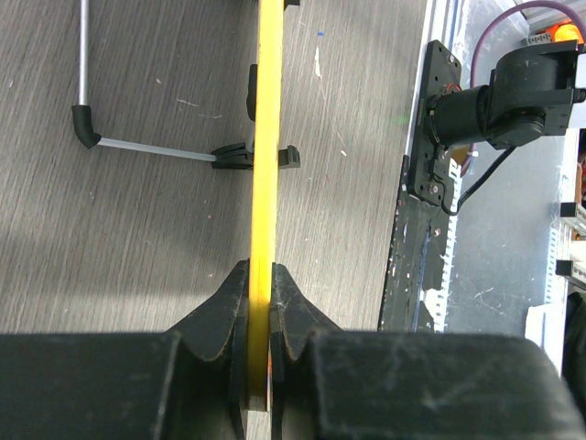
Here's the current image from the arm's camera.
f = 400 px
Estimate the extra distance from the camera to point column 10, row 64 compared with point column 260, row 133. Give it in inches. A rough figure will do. 4 inches.
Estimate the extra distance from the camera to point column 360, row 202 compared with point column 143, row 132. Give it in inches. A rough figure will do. 6 inches.
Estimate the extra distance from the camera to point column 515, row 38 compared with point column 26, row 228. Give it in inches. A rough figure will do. 18 inches.
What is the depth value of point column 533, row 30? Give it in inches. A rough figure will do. 28 inches.
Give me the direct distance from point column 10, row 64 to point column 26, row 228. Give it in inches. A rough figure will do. 4 inches.
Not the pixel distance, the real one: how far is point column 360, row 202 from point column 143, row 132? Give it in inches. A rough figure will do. 9 inches.
